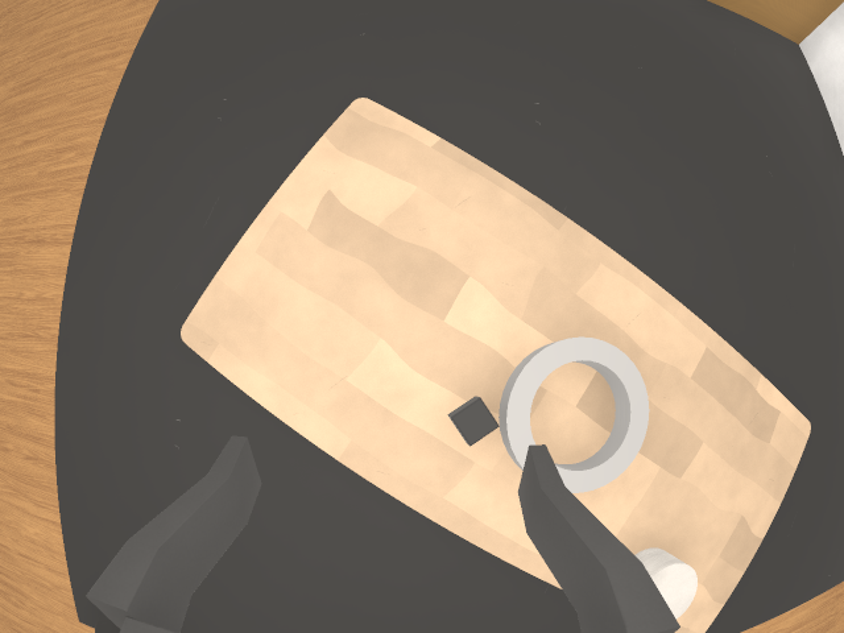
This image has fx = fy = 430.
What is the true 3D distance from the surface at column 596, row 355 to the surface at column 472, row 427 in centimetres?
9.9

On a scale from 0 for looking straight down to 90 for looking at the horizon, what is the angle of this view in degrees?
9

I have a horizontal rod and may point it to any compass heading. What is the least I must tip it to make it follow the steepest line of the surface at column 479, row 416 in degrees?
0

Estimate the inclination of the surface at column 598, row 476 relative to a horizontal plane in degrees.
0

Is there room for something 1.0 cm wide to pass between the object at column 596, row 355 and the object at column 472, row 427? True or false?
false

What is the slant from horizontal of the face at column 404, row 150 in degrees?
0

